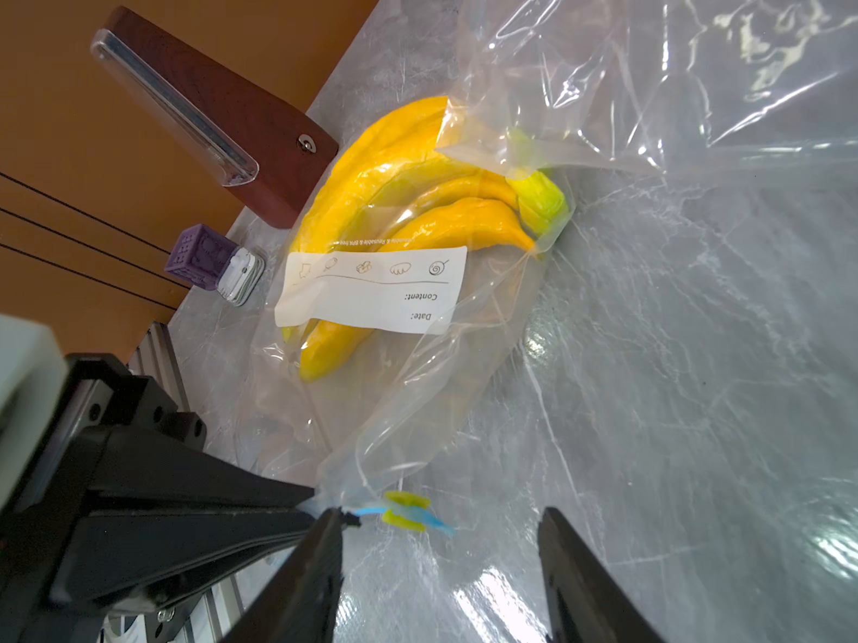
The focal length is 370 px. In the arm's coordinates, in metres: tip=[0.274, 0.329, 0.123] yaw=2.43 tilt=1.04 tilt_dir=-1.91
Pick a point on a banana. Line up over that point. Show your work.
Banana: pixel (476, 223)
Where the gripper would land: (561, 524)
Offset right in the image ≈ -0.016 m
Offset up in the image ≈ 0.146 m
Image right, in the arm's axes = (cos(yaw), sin(yaw)) = (cos(2.43), sin(2.43)) = (-0.757, 0.653)
Image up, in the arm's axes = (-sin(yaw), cos(yaw)) = (-0.653, -0.757)
Move = offset right · image right + offset up · image up = -0.016 · (-0.757, 0.653) + 0.146 · (-0.653, -0.757) = (-0.083, -0.121) m
New position = tip + move = (0.274, 0.329) + (-0.083, -0.121) = (0.191, 0.208) m
Length of the move = √((-0.083)² + (-0.121)²) = 0.147 m
Lined up before the move (within 0.02 m)? 0.147 ≥ 0.02, so no
